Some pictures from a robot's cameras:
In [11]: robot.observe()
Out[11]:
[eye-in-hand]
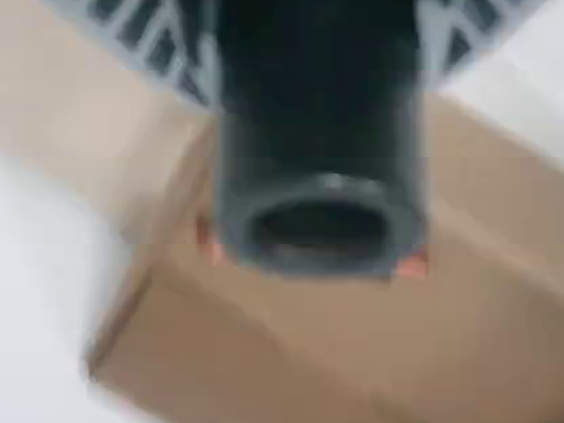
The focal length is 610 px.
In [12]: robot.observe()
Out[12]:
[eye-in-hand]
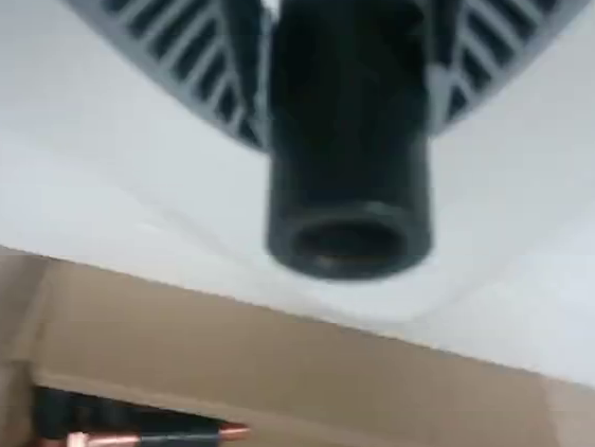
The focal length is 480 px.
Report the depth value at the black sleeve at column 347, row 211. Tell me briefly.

Approximately 106 millimeters.

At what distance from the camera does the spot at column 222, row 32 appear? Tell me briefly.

It's roughly 103 millimeters from the lens.

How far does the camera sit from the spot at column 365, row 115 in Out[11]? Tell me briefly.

Looks like 104 millimeters.

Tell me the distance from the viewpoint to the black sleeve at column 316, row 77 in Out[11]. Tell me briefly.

It's roughly 105 millimeters from the lens.

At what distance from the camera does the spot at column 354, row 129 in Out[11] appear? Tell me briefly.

102 millimeters.

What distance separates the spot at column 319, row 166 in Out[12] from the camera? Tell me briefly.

Around 110 millimeters.

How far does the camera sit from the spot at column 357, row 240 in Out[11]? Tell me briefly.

Its depth is about 119 millimeters.

